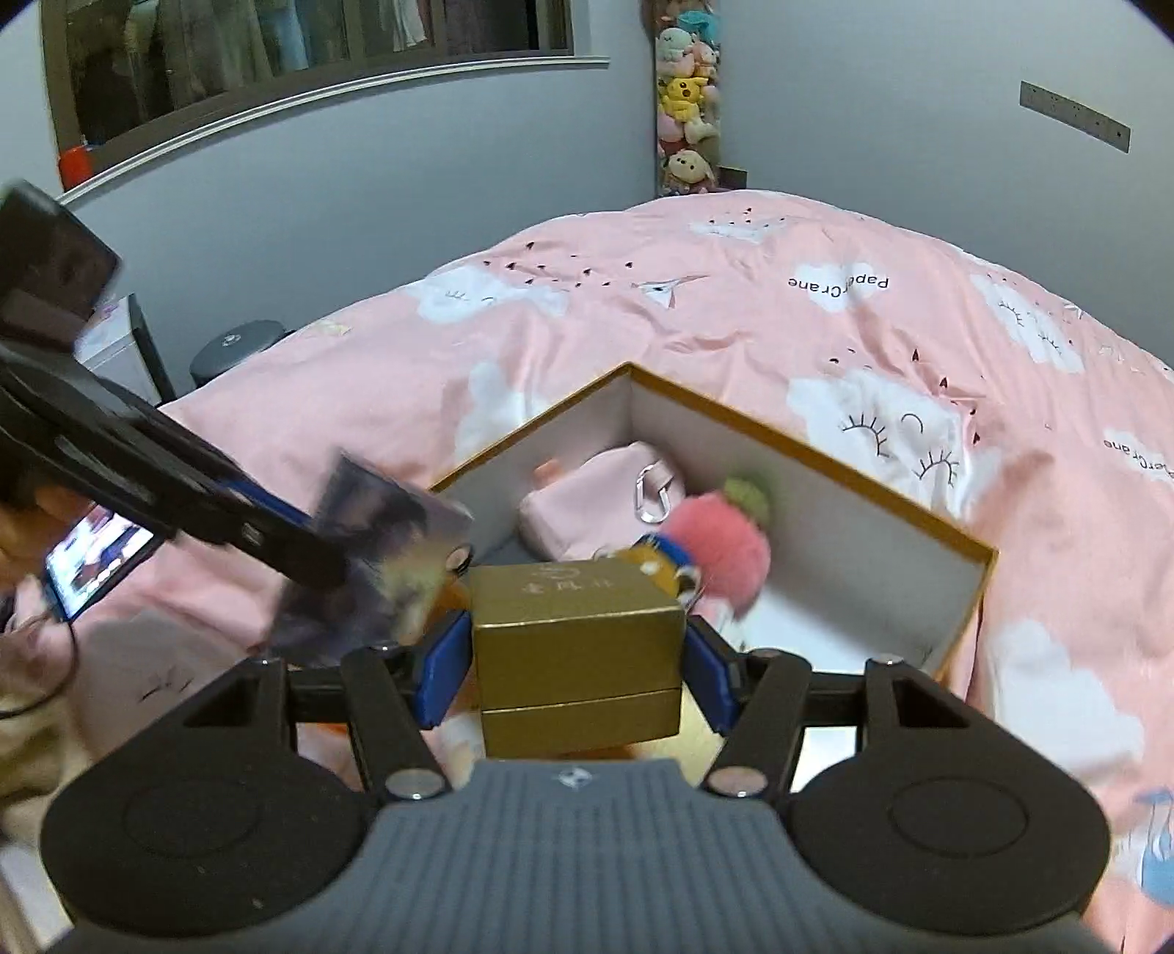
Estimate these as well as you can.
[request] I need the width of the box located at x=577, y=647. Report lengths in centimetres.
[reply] My estimate is 5.1 centimetres.
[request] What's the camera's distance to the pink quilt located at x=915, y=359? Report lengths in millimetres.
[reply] Its depth is about 570 millimetres.
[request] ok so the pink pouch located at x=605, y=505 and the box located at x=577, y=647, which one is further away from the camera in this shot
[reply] The pink pouch, I'd say.
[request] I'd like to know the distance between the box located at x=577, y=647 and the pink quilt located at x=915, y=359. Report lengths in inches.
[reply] Roughly 25.2 inches.
